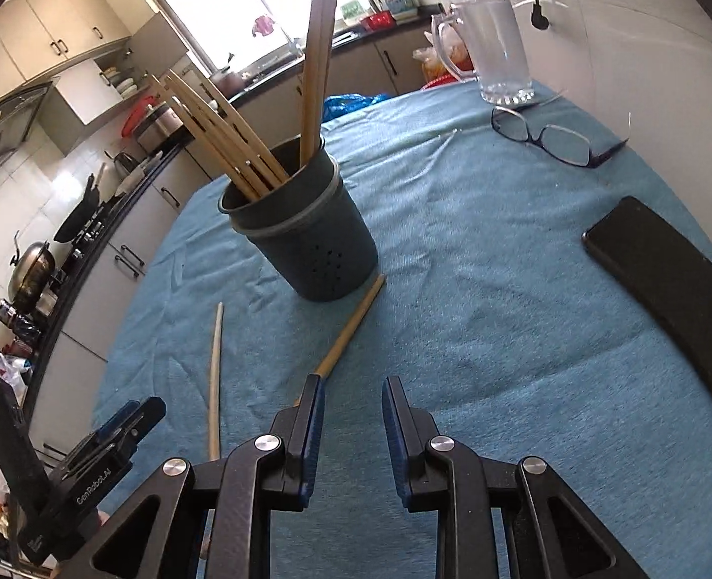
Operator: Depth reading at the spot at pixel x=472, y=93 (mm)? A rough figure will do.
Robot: About 369 mm.
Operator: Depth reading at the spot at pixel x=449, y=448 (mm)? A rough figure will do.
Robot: About 73 mm.
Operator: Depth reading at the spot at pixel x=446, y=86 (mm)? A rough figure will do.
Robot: About 415 mm.
